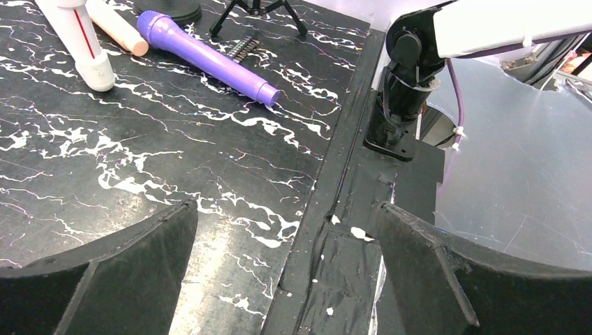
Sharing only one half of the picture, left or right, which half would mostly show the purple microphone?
left
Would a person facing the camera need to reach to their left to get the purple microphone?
no
